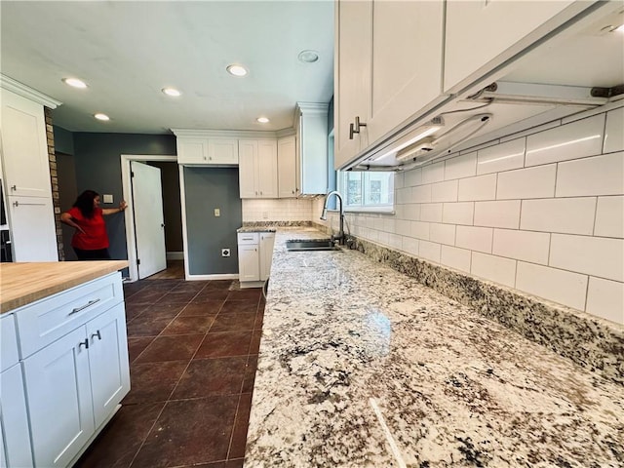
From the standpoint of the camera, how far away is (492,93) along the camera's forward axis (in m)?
0.46

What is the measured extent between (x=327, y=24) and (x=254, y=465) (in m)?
2.10

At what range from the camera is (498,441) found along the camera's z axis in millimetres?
340

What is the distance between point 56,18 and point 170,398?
8.20 feet

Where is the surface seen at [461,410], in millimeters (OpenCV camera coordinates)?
(234, 277, 395)

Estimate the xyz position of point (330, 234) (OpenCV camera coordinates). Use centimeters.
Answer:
(20, 1, 284)

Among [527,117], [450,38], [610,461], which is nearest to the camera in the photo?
[610,461]

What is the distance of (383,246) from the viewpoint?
1530 millimetres

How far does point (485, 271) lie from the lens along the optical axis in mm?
811

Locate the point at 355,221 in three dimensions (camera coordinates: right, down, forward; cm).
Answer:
(37, -10, 214)

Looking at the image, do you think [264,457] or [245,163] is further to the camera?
[245,163]

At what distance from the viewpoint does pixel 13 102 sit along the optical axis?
2.44m

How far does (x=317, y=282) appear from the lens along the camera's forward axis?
43.7 inches

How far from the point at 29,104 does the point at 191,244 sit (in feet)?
7.83

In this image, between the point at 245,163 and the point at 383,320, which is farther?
the point at 245,163

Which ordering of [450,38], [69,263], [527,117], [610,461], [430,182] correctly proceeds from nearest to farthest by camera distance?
[610,461] < [450,38] < [527,117] < [430,182] < [69,263]

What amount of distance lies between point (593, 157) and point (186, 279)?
466 centimetres

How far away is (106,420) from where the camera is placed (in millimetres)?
1356

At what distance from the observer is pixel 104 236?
342 cm

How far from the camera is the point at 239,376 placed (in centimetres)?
181

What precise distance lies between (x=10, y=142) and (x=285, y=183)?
2.92 meters

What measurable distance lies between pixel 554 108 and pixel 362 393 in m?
0.75

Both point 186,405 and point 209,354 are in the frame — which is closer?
point 186,405
